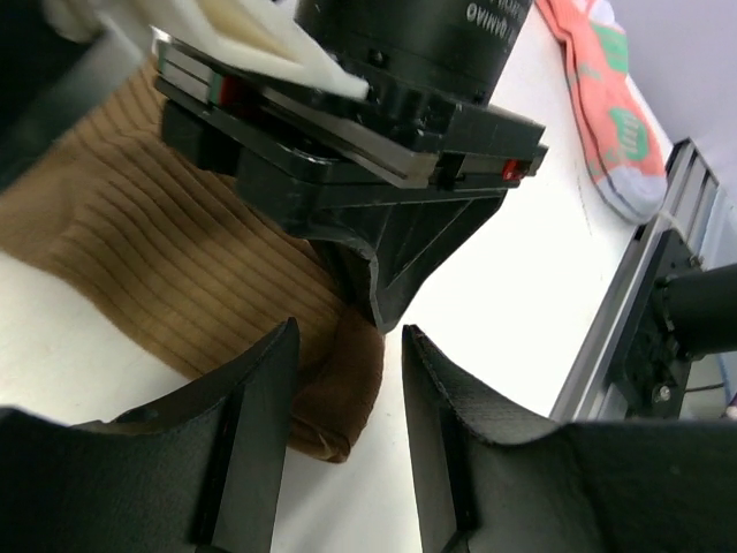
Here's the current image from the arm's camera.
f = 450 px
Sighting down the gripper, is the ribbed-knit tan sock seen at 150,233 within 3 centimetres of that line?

Nope

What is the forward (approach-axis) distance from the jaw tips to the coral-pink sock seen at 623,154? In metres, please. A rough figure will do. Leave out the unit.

0.24

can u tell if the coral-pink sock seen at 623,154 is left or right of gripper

right

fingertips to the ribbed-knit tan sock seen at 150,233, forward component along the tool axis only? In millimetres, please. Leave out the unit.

31

